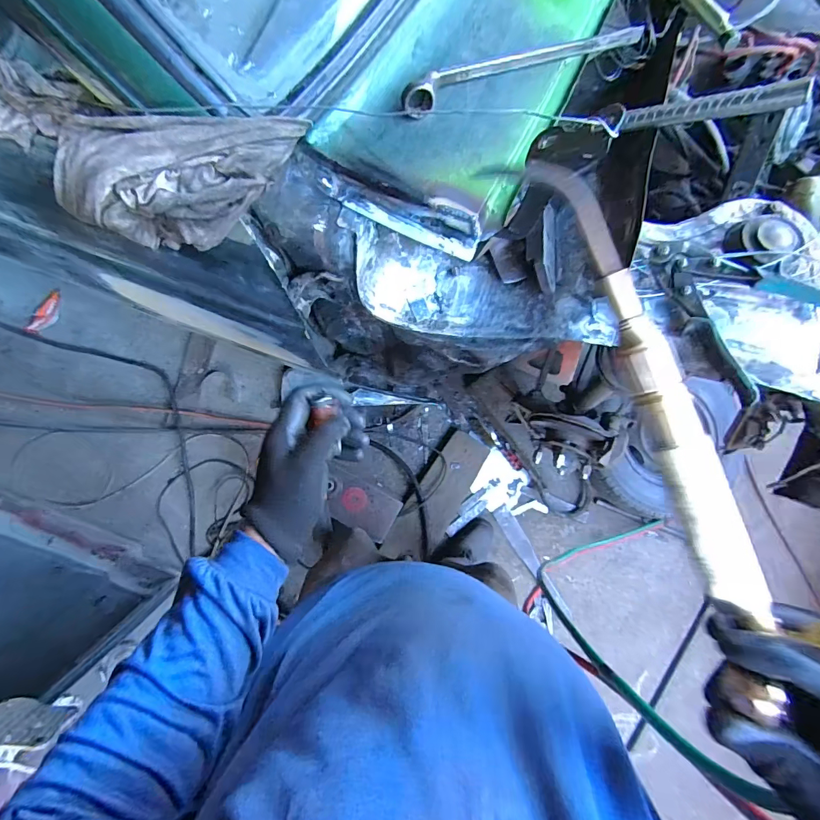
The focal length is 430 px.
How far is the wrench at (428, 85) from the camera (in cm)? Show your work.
Edges: (402, 109), (644, 26)
True size across the view: about 23.9 cm
Apparent size = sqrt((644 - 402)^2 + (109 - 26)^2) = 256 px
Distance = focal length * true size / apparent size = 430 * 23.9 / 256 = 40.1 cm
